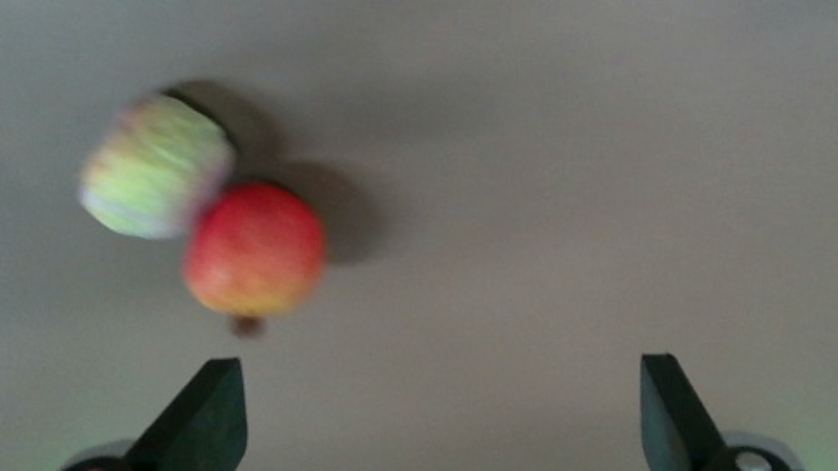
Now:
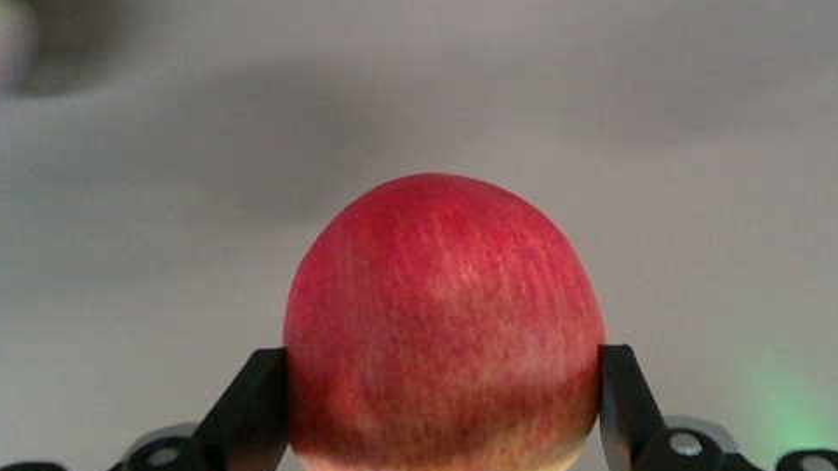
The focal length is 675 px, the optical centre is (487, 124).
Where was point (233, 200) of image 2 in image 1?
[369, 273]
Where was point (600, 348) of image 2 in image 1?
on the gripper
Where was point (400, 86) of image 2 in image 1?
[482, 198]
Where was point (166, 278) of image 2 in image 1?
[321, 327]
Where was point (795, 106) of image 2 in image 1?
[779, 217]
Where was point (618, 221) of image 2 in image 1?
[648, 301]
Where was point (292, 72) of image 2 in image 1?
[410, 187]
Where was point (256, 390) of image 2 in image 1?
on the gripper
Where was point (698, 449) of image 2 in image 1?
on the gripper
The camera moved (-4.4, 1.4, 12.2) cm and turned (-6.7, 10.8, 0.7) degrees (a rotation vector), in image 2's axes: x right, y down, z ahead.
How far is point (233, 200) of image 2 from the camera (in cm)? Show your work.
Same point in image 1: (369, 273)
Lens distortion: small
Corrected for the turn = (369, 273) rotated by (6.7, -10.8, -0.7) degrees = (237, 200)
Shift in x = 237 - 233 = 4 px, too small to triangulate
Estimated depth ≈ 30.3 cm
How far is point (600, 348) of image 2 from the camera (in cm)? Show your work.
Same point in image 1: it moves with the camera, so can't triangulate
Estimated depth ≈ 14.6 cm
